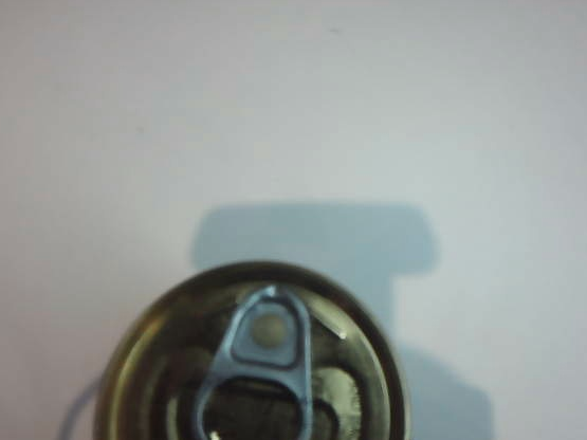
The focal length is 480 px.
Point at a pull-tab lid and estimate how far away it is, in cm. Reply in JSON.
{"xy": [254, 389], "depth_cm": 8.4}
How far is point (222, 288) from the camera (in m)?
0.089
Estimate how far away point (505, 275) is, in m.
0.162
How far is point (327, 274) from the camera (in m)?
0.167
